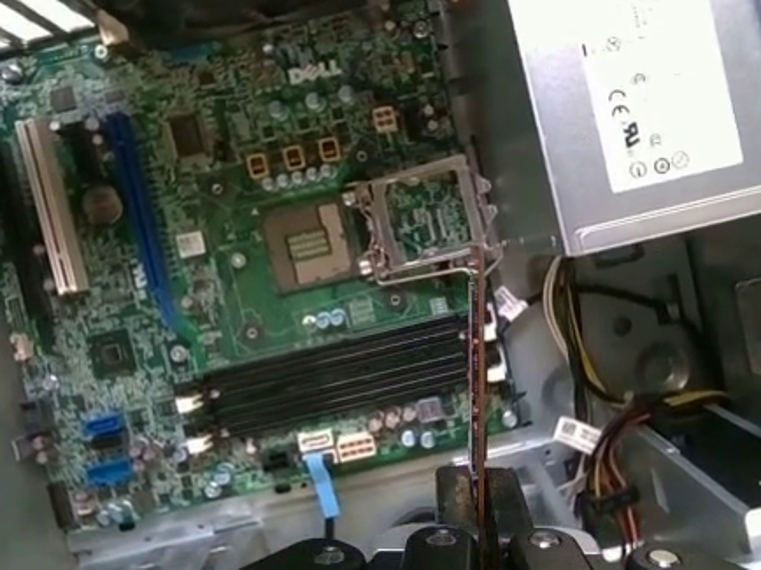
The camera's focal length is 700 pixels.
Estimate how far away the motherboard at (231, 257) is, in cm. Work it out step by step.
Physical size ≈ 25.2 cm
Edge pixels: (5, 302), (490, 207)
Size in the image = √((490 - 5)² + (302 - 207)²) = 494 px
Distance from the camera = focal length · physical size / size in the image = 700 · 25.2 / 494 = 35.7 cm
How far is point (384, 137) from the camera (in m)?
0.35
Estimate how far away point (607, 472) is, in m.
0.34
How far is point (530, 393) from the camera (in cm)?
37.2
